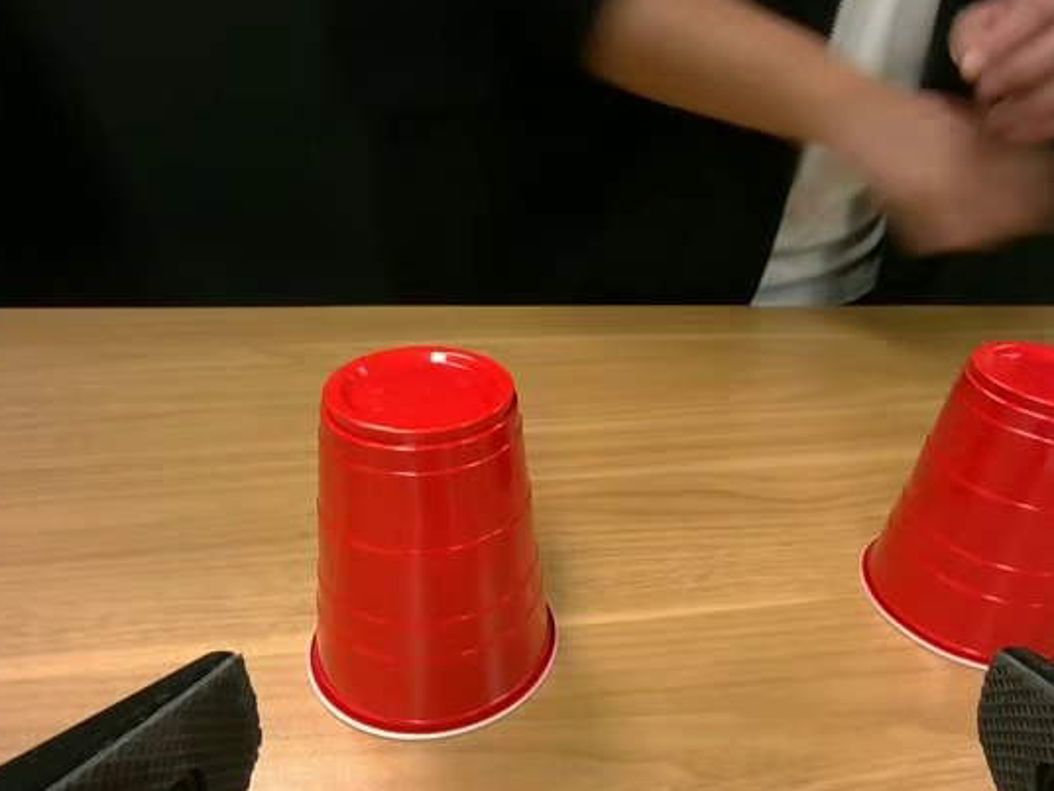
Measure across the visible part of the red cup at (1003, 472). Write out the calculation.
True size ≈ 13.3 cm
Edges: (956, 658), (1036, 345)
Apparent size = √((1036 − 956)² + (658 − 345)²) = 323 px
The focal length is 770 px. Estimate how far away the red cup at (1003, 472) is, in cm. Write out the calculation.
Distance = focal length × true size ÷ apparent size = 770 × 13.3 ÷ 323 = 31.7 cm
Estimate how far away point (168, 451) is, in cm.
40.5
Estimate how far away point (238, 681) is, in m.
0.078
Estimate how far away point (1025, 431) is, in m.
0.280
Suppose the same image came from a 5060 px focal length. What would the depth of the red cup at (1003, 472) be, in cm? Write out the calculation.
Distance = focal length × true size ÷ apparent size = 5060 × 13.3 ÷ 323 = 208.4 cm
